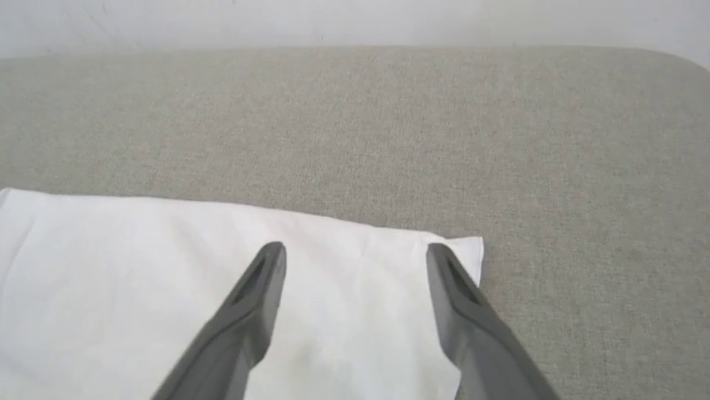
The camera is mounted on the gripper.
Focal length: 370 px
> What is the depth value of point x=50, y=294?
around 25.2 centimeters
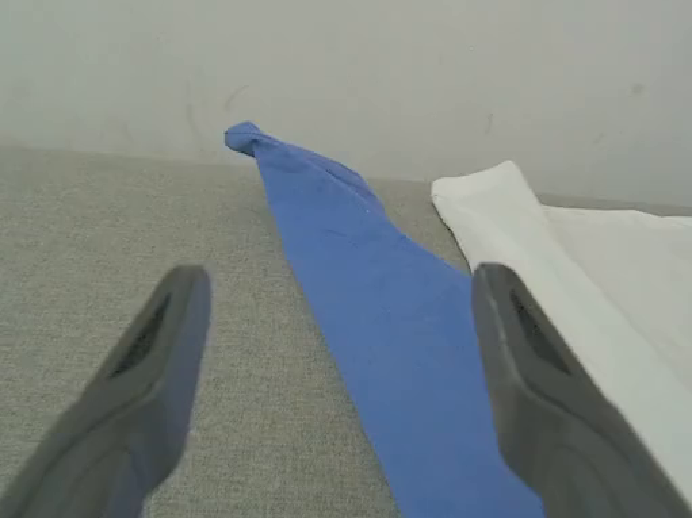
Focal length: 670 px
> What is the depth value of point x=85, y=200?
around 37.3 centimeters
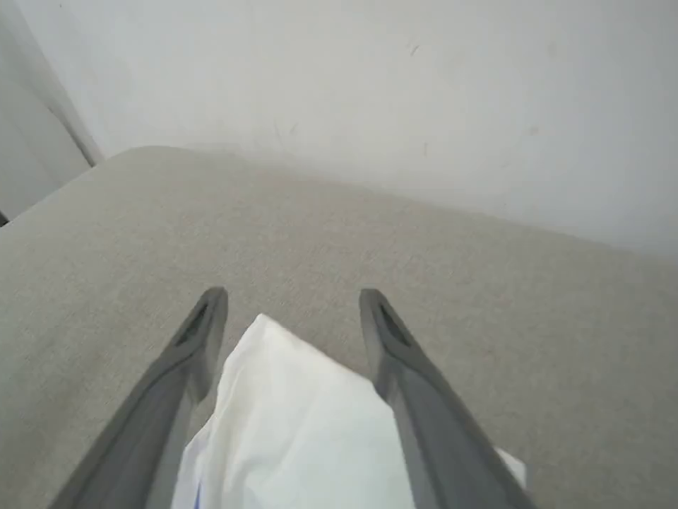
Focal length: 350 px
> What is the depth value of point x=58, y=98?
around 85.9 centimeters
